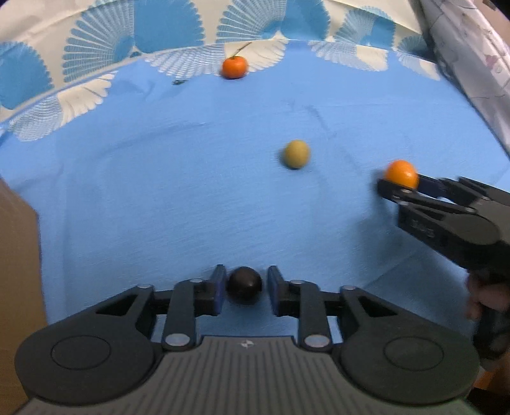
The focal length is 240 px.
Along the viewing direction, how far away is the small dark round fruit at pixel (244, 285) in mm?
150 mm
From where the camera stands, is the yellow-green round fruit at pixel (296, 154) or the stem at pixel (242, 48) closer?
the yellow-green round fruit
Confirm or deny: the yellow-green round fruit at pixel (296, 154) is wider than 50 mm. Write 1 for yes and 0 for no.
0
